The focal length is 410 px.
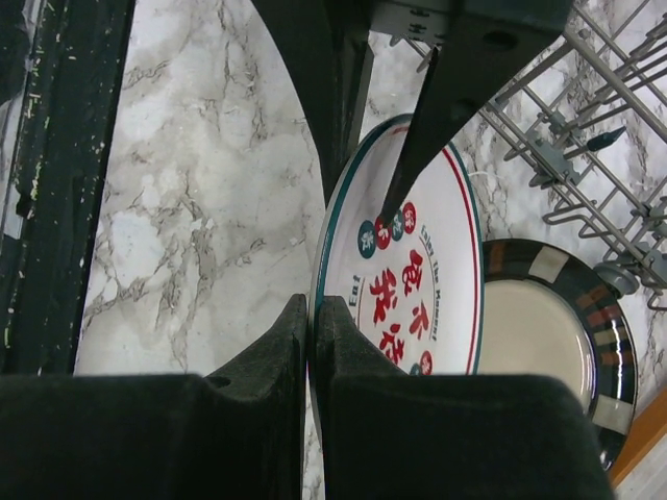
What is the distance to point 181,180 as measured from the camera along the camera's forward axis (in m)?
0.324

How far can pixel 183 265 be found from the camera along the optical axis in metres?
0.321

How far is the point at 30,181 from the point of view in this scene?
30.8 centimetres

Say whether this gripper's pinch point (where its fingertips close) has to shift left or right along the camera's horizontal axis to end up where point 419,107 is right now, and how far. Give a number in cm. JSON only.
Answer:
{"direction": "right", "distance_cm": 3.3}

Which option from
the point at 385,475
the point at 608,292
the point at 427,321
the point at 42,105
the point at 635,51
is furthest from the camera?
the point at 635,51

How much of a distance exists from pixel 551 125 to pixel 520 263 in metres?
0.115

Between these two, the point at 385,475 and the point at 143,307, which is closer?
the point at 385,475

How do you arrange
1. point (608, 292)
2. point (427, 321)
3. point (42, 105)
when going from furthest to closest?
point (608, 292)
point (42, 105)
point (427, 321)

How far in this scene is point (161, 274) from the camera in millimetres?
319

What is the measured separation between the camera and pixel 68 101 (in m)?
0.315

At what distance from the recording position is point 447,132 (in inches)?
5.17

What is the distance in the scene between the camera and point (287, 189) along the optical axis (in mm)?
336

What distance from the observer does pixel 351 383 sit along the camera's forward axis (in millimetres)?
35

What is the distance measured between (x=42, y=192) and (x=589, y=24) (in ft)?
1.541

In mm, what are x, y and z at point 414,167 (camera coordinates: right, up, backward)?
(28, 30, -147)

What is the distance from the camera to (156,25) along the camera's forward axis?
1.072 feet

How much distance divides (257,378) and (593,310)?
1.162 feet

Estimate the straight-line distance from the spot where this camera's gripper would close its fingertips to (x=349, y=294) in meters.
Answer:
0.019

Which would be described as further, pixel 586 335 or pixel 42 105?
pixel 586 335

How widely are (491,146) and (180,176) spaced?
10.49 inches

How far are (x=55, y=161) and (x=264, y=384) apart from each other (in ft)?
1.075

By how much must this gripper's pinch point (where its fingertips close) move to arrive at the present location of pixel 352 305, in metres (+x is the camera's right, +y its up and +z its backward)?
(0.014, -0.003, -0.016)

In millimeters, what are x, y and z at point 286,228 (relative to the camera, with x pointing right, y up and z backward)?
(-40, 19, -334)

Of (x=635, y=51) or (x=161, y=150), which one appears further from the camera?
(x=635, y=51)

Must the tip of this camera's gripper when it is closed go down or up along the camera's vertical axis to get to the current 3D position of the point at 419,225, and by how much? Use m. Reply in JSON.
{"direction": "up", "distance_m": 0.032}

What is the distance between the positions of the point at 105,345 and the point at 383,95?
0.988ft

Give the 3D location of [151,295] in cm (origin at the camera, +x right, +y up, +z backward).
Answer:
(-14.3, -3.4, -31.7)
